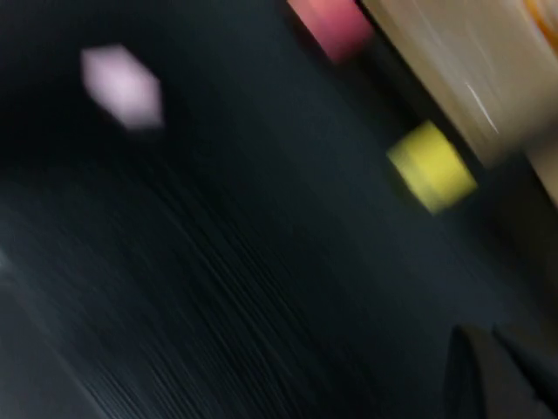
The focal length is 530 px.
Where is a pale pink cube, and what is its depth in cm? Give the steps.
Location: (119, 83)
Opposite edges: (85, 49), (162, 126)
Span in the image = √((162 − 85)² + (126 − 49)²) = 109 px
Actual span ≈ 10.0 cm
Distance = focal length × actual span ÷ span in the image = 530 × 10.0 ÷ 109 = 48.6 cm
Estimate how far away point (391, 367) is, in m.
0.45
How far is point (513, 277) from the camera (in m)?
0.48
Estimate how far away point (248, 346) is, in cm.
44.3
